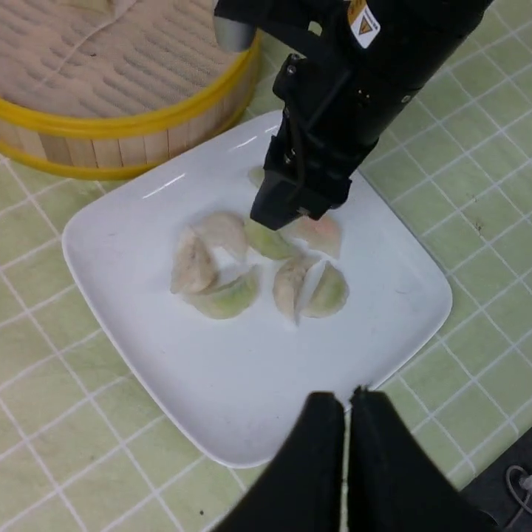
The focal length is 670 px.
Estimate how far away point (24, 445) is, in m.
0.443
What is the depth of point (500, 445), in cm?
51.0
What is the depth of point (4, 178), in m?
0.512
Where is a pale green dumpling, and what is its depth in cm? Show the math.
Position in the image: (222, 301)
Edges: (199, 311), (258, 284)
Size in pixels = sqrt((258 - 199)^2 + (311 - 284)^2) = 65 px
Real size ≈ 4.9 cm
Depth = focal length * real size / size in pixels = 670 * 4.9 / 65 = 50.5 cm
